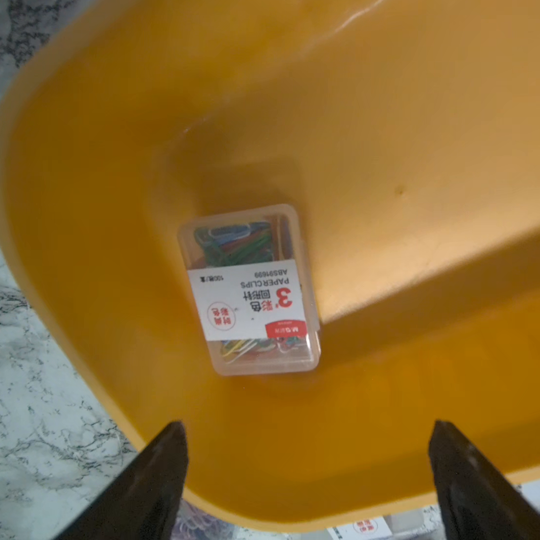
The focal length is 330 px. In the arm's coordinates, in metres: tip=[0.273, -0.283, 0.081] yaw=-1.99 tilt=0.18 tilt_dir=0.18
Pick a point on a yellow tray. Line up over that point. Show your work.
Yellow tray: at (500, 116)
Spot straight below the gripper: (314, 342)
Offset right in the image ≈ 0.068 m
Offset up in the image ≈ 0.084 m
Image right, in the arm's axes = (cos(yaw), sin(yaw)) = (cos(-1.99), sin(-1.99)) = (-0.407, -0.913)
Image up, in the arm's axes = (-sin(yaw), cos(yaw)) = (0.913, -0.407)
Move = offset right * image right + offset up * image up = 0.068 * (-0.407, -0.913) + 0.084 * (0.913, -0.407) = (0.049, -0.096) m
Target = tip + move = (0.273, -0.283) + (0.049, -0.096) = (0.322, -0.379) m
Length of the move = sqrt(0.049^2 + (-0.096)^2) = 0.108 m
Lined up before the move (within 0.02 m)? 0.108 >= 0.02, so no
